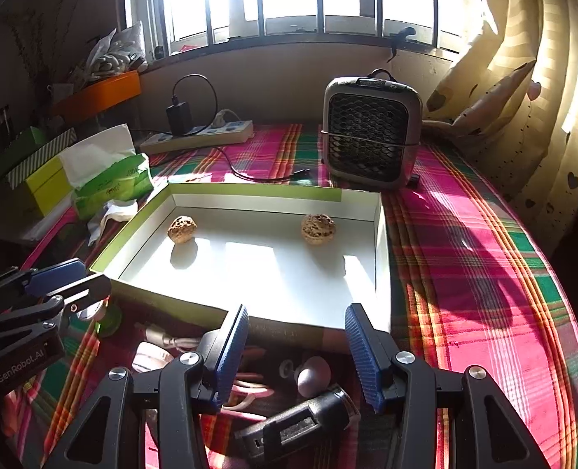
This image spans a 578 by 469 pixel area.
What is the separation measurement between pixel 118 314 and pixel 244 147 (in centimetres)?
35.4

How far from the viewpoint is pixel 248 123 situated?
481mm

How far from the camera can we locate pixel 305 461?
3.93 inches

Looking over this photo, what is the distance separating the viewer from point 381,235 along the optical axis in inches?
7.86

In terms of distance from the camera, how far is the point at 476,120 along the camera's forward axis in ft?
1.196

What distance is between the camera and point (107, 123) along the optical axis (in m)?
0.493

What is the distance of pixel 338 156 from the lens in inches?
11.69

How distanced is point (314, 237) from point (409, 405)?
6.65 inches

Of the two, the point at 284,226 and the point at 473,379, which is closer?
the point at 473,379

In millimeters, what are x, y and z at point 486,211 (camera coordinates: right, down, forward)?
(264, -34, 263)

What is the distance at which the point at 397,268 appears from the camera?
205 millimetres

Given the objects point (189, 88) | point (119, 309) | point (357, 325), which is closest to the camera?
point (357, 325)

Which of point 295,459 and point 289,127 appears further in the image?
point 289,127

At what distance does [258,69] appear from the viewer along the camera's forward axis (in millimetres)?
517

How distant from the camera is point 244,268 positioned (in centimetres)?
21.5

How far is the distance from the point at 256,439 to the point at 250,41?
693 mm

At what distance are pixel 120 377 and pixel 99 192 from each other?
1.119 feet

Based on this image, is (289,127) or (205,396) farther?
(289,127)

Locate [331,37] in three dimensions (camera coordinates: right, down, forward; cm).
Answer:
(9.4, -45.6, 44.9)

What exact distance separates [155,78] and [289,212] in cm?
62.0

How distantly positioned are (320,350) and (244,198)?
7.00 inches

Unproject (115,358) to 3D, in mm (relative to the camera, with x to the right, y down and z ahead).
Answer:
(-140, 97, 149)

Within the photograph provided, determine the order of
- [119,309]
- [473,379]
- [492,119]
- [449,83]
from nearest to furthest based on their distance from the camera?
1. [473,379]
2. [119,309]
3. [492,119]
4. [449,83]
